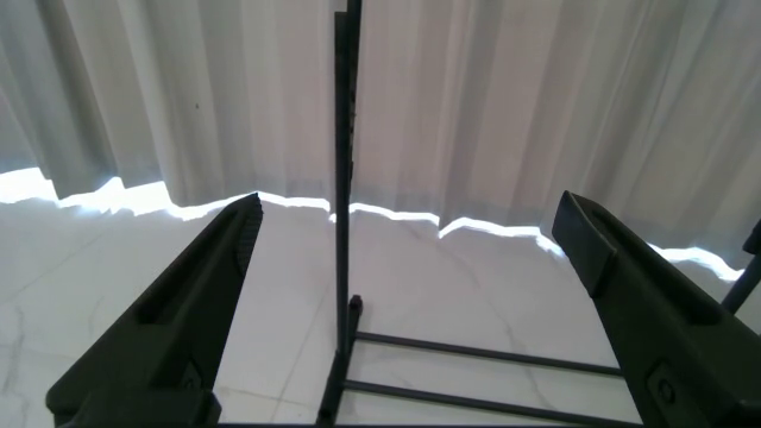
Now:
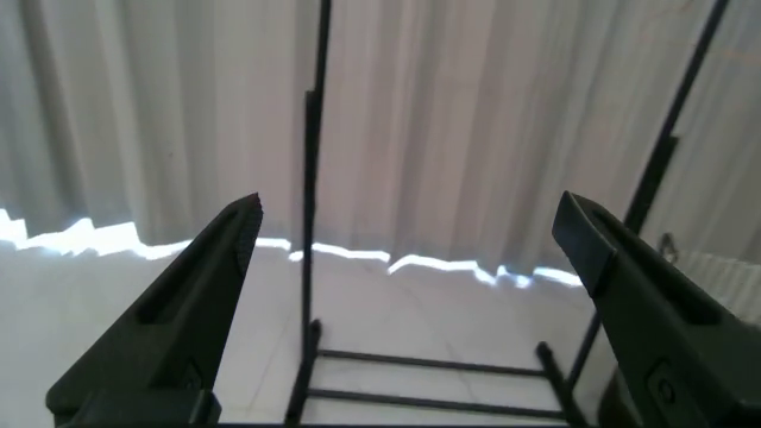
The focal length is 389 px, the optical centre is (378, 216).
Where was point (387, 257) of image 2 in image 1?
[437, 219]
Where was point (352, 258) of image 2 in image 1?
[398, 220]
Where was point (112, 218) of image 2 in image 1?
[143, 176]
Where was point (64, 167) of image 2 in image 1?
[89, 122]
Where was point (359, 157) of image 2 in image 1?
[407, 106]
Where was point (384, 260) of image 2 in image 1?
[434, 223]
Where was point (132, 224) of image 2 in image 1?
[163, 183]
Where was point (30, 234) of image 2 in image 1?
[60, 196]
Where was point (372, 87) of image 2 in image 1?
[423, 17]
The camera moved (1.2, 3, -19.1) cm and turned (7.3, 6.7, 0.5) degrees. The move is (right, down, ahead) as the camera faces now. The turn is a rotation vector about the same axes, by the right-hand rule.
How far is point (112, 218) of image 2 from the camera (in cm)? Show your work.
Match in image 1: (143, 176)
Lens distortion: small
Corrected for the turn = (143, 176) rotated by (-7.3, -6.7, -0.5) degrees = (77, 227)
Parallax in x = 77 − 112 = -35 px
Pixels from centre = 77 − 378 = -301 px
Depth = (focal length × move right − pixels from centre × move ahead) ÷ parallax = (389 × 1.2 − (-301) × (-19.1)) ÷ (-35) = (466.8 − 5749.1) ÷ (-35) = -5282.3 ÷ (-35) = 150.9 cm
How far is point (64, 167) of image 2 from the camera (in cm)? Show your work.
Match in image 1: (89, 122)
Lens distortion: small
Corrected for the turn = (89, 122) rotated by (-7.3, -6.7, -0.5) degrees = (19, 169)
Parallax in x = 19 − 64 = -45 px
Pixels from centre = 19 − 378 = -359 px
Depth = (focal length × move right − pixels from centre × move ahead) ÷ parallax = (389 × 1.2 − (-359) × (-19.1)) ÷ (-45) = (466.8 − 6856.9) ÷ (-45) = -6390.1 ÷ (-45) = 142.0 cm
